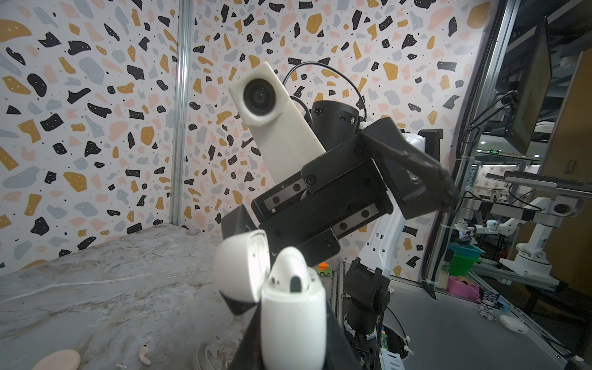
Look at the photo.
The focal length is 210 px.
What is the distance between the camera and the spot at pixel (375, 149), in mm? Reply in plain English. The range from the camera to the spot at pixel (375, 149) is 133 millimetres.
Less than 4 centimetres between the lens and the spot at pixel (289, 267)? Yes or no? No.
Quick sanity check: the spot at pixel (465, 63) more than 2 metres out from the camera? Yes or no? No.
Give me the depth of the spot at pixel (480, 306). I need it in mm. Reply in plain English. The camera sees the spot at pixel (480, 306) at a depth of 640 millimetres.
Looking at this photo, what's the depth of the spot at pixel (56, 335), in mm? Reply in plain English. The distance between the lens and the spot at pixel (56, 335) is 352 millimetres.
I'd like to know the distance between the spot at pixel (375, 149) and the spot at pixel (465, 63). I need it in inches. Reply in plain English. The distance from the spot at pixel (375, 149) to the spot at pixel (465, 63) is 29.9 inches.
